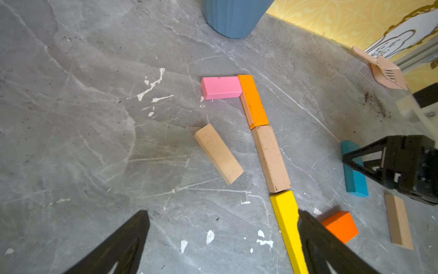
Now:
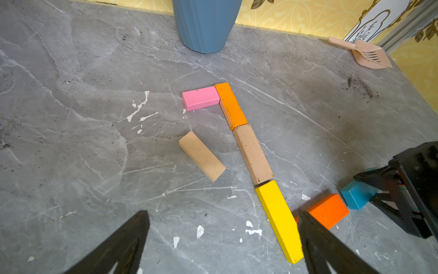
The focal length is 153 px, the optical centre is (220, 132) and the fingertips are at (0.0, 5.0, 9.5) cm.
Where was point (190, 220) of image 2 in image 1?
[200, 223]
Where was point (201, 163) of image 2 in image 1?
[218, 161]
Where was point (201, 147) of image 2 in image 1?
[220, 144]
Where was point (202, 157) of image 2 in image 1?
[220, 155]
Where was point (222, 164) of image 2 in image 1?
[240, 166]
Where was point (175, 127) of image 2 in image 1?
[191, 115]
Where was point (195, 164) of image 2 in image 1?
[210, 161]
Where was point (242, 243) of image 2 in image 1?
[253, 253]
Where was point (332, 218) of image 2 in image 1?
[342, 237]
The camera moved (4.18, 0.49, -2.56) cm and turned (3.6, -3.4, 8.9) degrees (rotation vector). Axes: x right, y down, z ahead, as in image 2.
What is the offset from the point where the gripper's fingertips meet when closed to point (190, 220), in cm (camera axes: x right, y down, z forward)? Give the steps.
In image 1: (200, 223)
Lens distortion: small
Without the rotation = (200, 223) rotated by (-3.6, 3.4, -8.9) degrees = (224, 238)
Shift in x = 224 − 190 = 34 px
Pixels from centre = 224 − 220 = 4 px
Depth = (focal length × move right − pixels from centre × move ahead) ÷ shift = (153 × 4.18 − 4 × (-2.56)) ÷ 34 = (639.54 − (-10.24)) ÷ 34 = 649.78 ÷ 34 = 19.1 cm
Right of the camera ≈ -3.8 cm
Down from the camera ≈ 10.3 cm
Offset = (right, down, depth) − fingertips = (-3.8, 10.3, 19.1) − (0.0, 5.0, 9.5) = (-3.8, 5.3, 9.6) cm
Would closing now pinch that exact spot? no
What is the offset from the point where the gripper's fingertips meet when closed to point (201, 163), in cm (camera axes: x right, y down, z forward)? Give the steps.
In image 1: (218, 161)
Lens distortion: small
Without the rotation = (218, 161) rotated by (-3.6, 3.4, -8.9) degrees = (232, 170)
Shift in x = 232 − 201 = 31 px
Pixels from centre = 232 − 220 = 12 px
Depth = (focal length × move right − pixels from centre × move ahead) ÷ shift = (153 × 4.18 − 12 × (-2.56)) ÷ 31 = (639.54 − (-30.72)) ÷ 31 = 670.26 ÷ 31 = 21.6 cm
Right of the camera ≈ -2.7 cm
Down from the camera ≈ 4.1 cm
Offset = (right, down, depth) − fingertips = (-2.7, 4.1, 21.6) − (0.0, 5.0, 9.5) = (-2.7, -0.9, 12.1) cm
Would closing now pinch that exact spot? no
